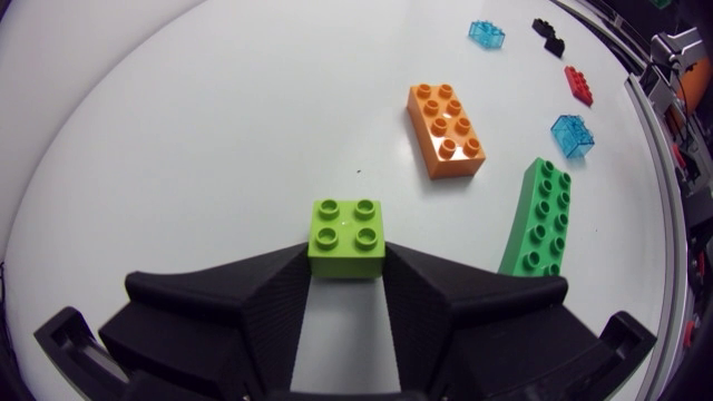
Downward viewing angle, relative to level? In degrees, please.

65 degrees

